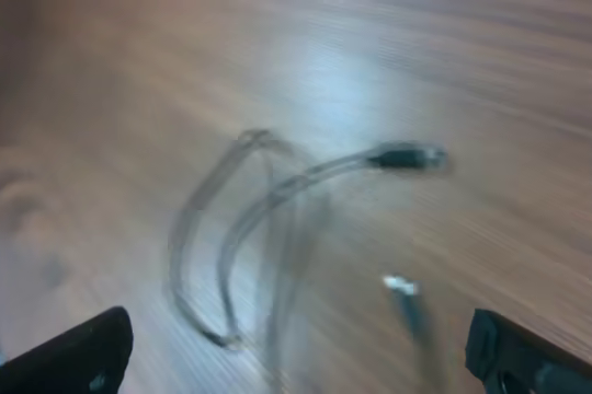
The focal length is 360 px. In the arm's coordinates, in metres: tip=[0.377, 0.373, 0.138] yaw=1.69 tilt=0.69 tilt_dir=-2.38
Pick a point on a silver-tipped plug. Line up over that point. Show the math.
Silver-tipped plug: at (402, 287)
Going straight down, the gripper lands at: (406, 274)
Offset right in the picture: about -0.003 m
Offset up in the picture: about -0.008 m
Picture right, in the arm's axes = (cos(yaw), sin(yaw)) = (cos(1.69), sin(1.69)) = (-0.119, 0.993)
Picture up, in the arm's axes = (-sin(yaw), cos(yaw)) = (-0.993, -0.119)
Move = offset right * picture right + offset up * picture up = -0.003 * (-0.119, 0.993) + (-0.008) * (-0.993, -0.119) = (0.008, -0.002) m
Goal = tip + move = (0.377, 0.373) + (0.008, -0.002) = (0.385, 0.371) m
Distance to move = sqrt(0.008^2 + (-0.002)^2) = 0.008 m
Lined up to begin with (within 0.02 m)? 0.008 < 0.02, so yes
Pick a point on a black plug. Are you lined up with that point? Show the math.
Black plug: at (407, 159)
Going straight down, the gripper lands at: (406, 274)
Offset right in the picture: about 0.002 m
Offset up in the picture: about 0.074 m
Picture right, in the arm's axes = (cos(yaw), sin(yaw)) = (cos(1.69), sin(1.69)) = (-0.119, 0.993)
Picture up, in the arm's axes = (-sin(yaw), cos(yaw)) = (-0.993, -0.119)
Move = offset right * picture right + offset up * picture up = 0.002 * (-0.119, 0.993) + 0.074 * (-0.993, -0.119) = (-0.074, -0.007) m
Goal = tip + move = (0.377, 0.373) + (-0.074, -0.007) = (0.303, 0.366) m
Distance to move = sqrt((-0.074)^2 + (-0.007)^2) = 0.074 m
Lined up (within 0.02 m)? 0.074 >= 0.02, so no
